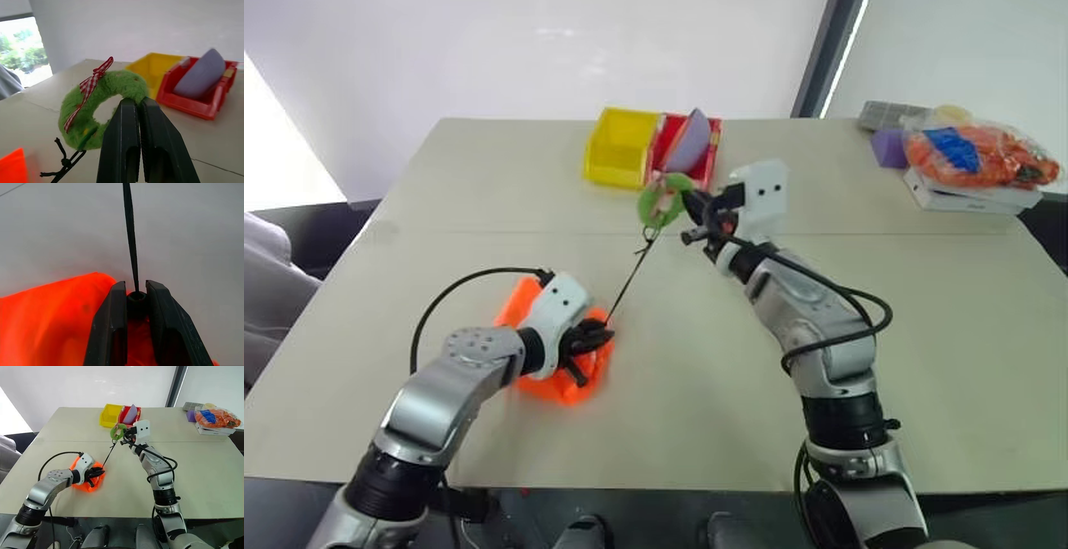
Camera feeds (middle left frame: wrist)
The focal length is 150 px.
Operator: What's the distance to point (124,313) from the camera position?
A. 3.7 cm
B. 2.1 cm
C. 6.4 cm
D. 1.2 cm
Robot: C
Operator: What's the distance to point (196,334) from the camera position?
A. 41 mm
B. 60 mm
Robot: B
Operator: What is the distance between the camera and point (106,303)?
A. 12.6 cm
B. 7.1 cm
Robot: B
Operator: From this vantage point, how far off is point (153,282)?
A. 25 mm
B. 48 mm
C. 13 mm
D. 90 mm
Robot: D
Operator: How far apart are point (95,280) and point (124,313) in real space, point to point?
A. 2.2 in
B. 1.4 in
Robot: A
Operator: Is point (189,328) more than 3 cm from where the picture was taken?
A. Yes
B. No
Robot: A
